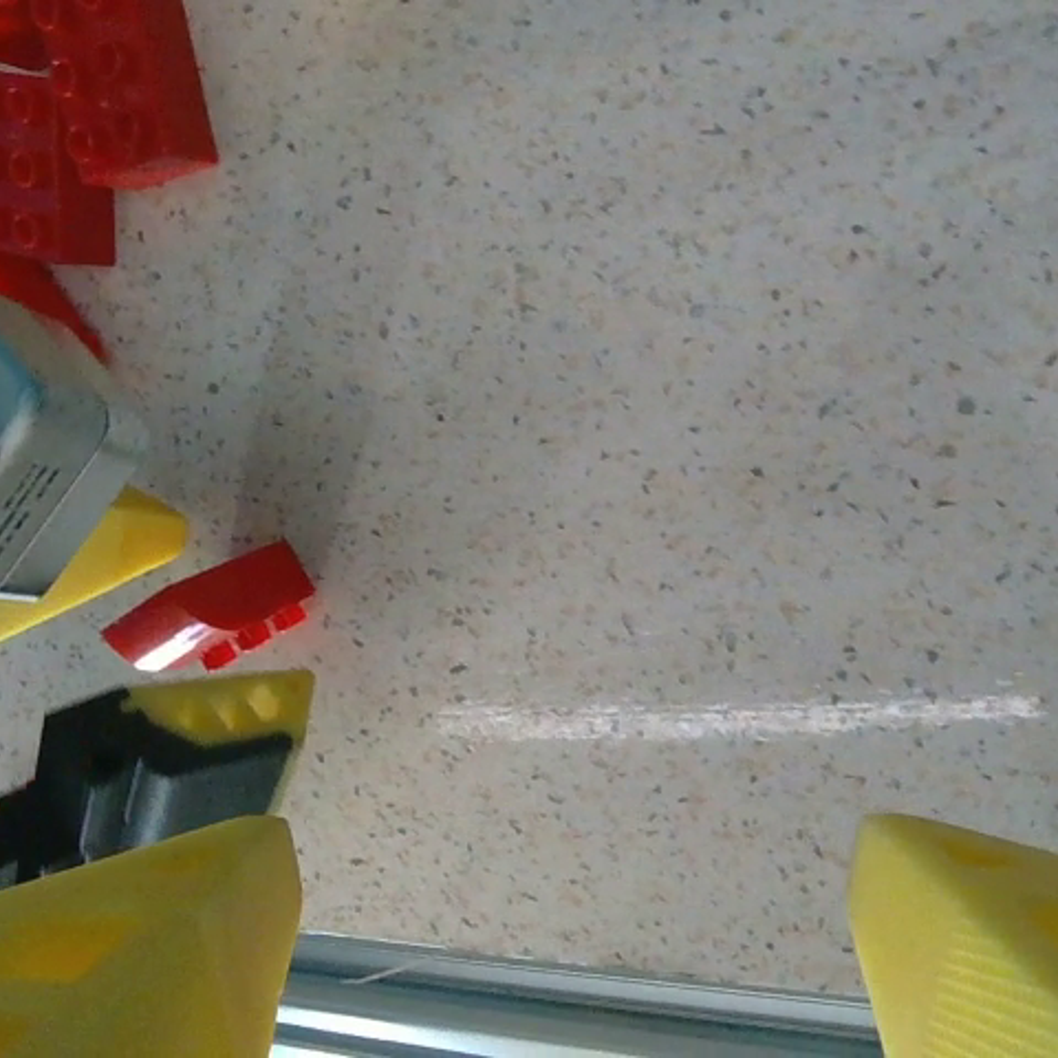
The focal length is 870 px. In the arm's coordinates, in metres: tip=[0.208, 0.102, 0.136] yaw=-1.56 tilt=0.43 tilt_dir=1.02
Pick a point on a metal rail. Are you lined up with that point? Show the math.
Metal rail: at (578, 1019)
Spot straight below the gripper: (761, 563)
Gap right in the picture ≈ -0.053 m
Gap up in the picture ≈ -0.157 m
Picture right, in the arm's axes = (cos(yaw), sin(yaw)) = (cos(-1.56), sin(-1.56)) = (0.011, -1.000)
Picture up, in the arm's axes = (-sin(yaw), cos(yaw)) = (1.000, 0.011)
Move = gap right * picture right + gap up * picture up = -0.053 * (0.011, -1.000) + (-0.157) * (1.000, 0.011) = (-0.158, 0.051) m
Goal = tip + move = (0.208, 0.102) + (-0.158, 0.051) = (0.050, 0.153) m
Length of the move = sqrt((-0.158)^2 + 0.051^2) = 0.166 m
Lined up (within 0.02 m)? 0.166 >= 0.02, so no
